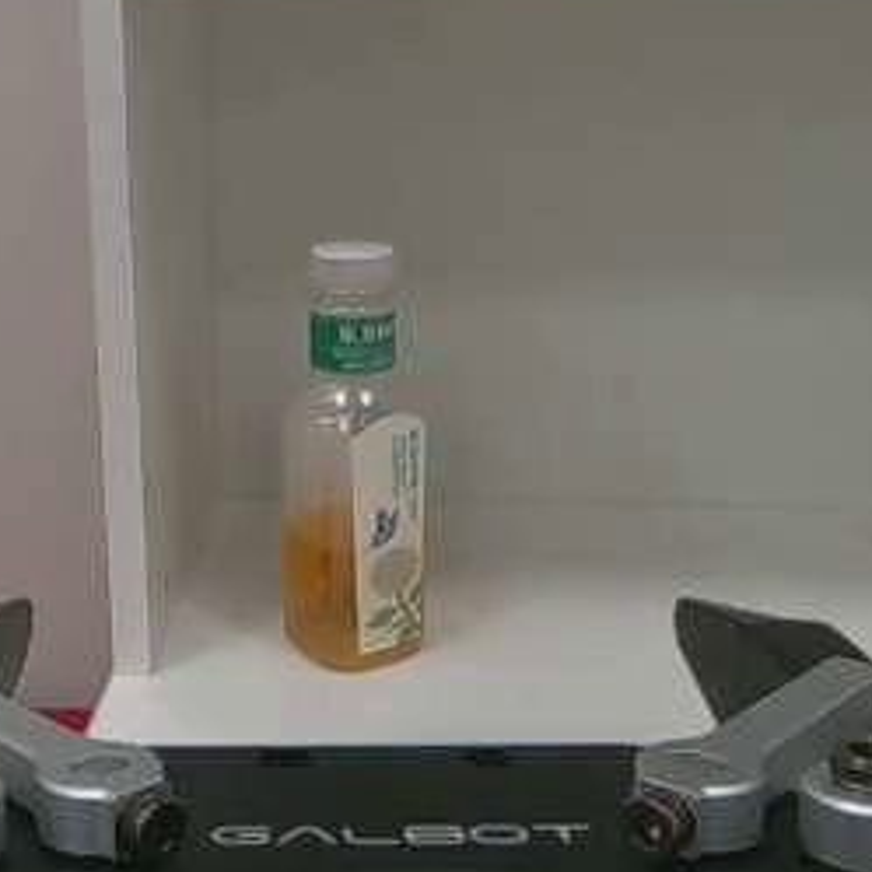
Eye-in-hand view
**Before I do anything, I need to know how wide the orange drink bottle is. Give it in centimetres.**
7.0

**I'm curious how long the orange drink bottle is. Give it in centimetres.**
20.5

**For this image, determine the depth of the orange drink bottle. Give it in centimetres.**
63.7

